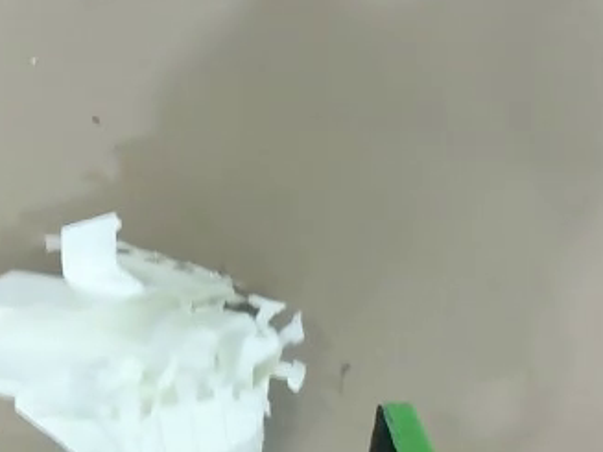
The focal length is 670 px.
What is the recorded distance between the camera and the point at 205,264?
0.158 m

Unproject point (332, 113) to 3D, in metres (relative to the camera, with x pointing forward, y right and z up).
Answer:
(0.145, 0.007, 0.024)

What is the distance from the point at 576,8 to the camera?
137mm

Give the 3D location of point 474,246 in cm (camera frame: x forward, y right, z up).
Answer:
(15.9, 4.2, -0.5)

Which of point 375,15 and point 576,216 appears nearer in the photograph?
point 375,15

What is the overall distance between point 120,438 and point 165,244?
0.151ft

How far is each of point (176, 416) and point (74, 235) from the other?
47 mm

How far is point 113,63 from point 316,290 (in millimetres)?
71

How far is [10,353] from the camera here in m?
0.138

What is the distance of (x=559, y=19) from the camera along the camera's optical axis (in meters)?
0.138

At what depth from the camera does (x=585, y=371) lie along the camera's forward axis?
0.579 feet

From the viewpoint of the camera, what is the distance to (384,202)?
0.503 ft

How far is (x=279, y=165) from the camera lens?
149 millimetres

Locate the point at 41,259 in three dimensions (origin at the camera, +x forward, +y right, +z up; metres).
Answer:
(0.155, -0.063, -0.008)

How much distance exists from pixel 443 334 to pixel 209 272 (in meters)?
0.062

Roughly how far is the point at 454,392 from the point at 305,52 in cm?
9.8

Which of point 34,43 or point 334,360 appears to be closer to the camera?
point 34,43

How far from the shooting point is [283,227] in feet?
0.508

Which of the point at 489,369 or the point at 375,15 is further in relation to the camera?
the point at 489,369

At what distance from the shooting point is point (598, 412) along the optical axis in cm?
18.3
